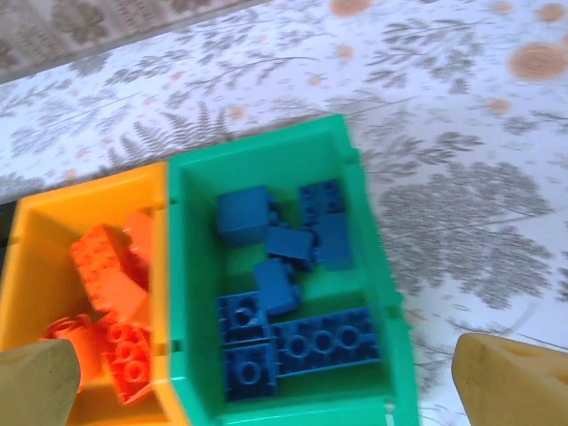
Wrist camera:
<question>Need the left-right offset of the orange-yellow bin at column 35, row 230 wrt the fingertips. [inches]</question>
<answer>Left 6.4in.</answer>
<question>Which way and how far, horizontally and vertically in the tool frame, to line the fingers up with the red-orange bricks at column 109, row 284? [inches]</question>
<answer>Left 3.8in; down 2.8in.</answer>
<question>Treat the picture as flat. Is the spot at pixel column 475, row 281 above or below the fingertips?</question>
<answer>Above.</answer>
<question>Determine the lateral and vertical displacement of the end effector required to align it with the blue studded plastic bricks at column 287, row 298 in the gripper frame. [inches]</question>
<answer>Right 0.7in; down 3.1in.</answer>
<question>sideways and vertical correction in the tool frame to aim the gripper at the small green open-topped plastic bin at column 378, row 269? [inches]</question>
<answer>Right 2.3in; down 1.4in.</answer>
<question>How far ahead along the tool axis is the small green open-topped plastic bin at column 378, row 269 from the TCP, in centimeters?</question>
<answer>Approx. 8.9cm.</answer>
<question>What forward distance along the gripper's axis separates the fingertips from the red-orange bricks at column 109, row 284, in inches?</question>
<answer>Approx. 5.1in.</answer>
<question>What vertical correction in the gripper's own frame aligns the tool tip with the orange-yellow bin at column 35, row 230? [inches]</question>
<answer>Down 2.2in.</answer>
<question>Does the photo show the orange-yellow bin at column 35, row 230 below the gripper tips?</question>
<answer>No.</answer>
